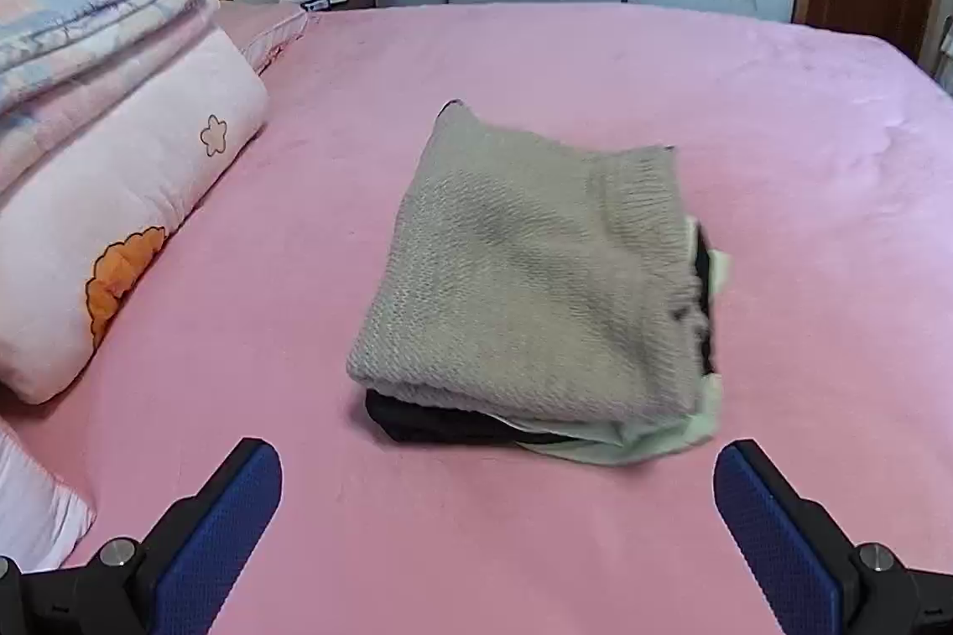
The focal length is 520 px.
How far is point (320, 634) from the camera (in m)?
0.283
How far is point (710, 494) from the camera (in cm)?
33.3
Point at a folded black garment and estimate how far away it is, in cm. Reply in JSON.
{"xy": [427, 422], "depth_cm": 37.6}
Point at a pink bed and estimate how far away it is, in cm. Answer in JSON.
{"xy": [872, 233], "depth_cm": 50.9}
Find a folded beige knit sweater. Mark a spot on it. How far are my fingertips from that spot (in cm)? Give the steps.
Where the fingertips would meet: at (489, 432), depth ~ 13.1 cm
Folded beige knit sweater: at (536, 267), depth ~ 38.9 cm
Forward = object depth - fingertip depth = 38.9 - 13.1 = 25.8 cm
Right of the fingertips ~ 3.5 cm
Down from the fingertips ~ -5.8 cm
Total distance = sqrt(forward**2 + right**2 + down**2) = sqrt(25.8**2 + 3.5**2 + (-5.8)**2) = 26.7 cm
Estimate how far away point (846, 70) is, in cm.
87.1
